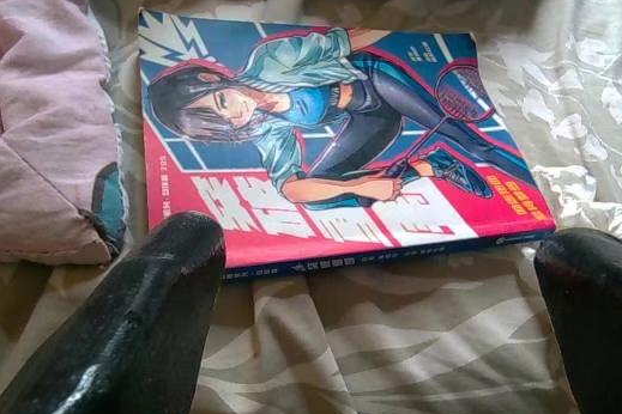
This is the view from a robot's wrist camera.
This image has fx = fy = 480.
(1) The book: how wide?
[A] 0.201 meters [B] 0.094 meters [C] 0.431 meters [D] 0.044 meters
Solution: [A] 0.201 meters
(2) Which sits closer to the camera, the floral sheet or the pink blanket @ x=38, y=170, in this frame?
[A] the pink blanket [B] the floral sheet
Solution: [A] the pink blanket
